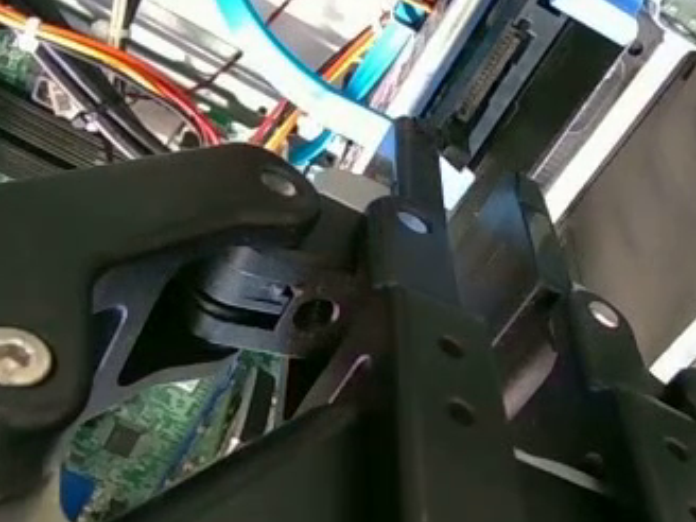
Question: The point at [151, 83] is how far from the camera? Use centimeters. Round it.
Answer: 25

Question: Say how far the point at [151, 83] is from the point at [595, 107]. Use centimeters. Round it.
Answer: 14

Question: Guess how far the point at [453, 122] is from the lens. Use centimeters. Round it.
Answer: 18

